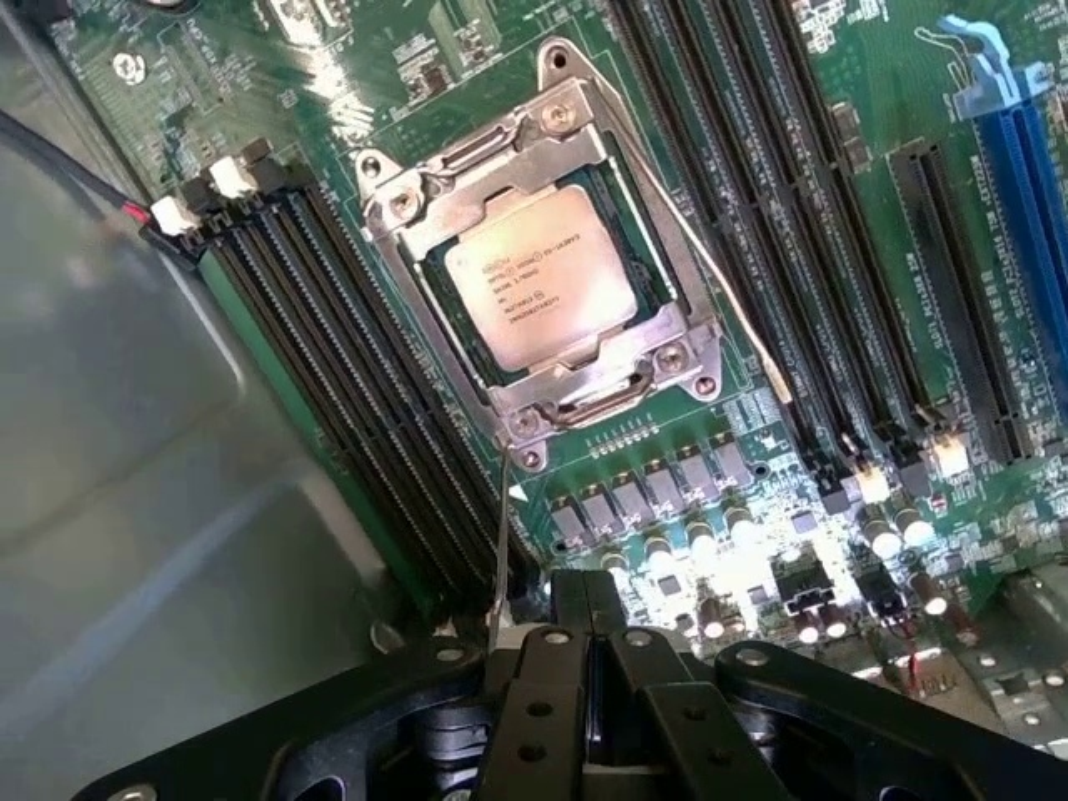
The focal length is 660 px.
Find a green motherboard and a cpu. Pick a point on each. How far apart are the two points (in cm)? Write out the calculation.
Green motherboard: at (142, 77), depth ≈ 17.7 cm
Cpu: at (541, 277), depth ≈ 17.6 cm
Gap across the image ≈ 12.2 cm
Depth gap = 17.7 − 17.6 = 0.1 cm
Straight-line distance = √(gap across the image² + depth gap²) = √(12.2² + 0.1²) = 12.2 cm
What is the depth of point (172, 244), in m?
0.180
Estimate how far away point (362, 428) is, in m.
0.202
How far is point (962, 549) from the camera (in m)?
0.199
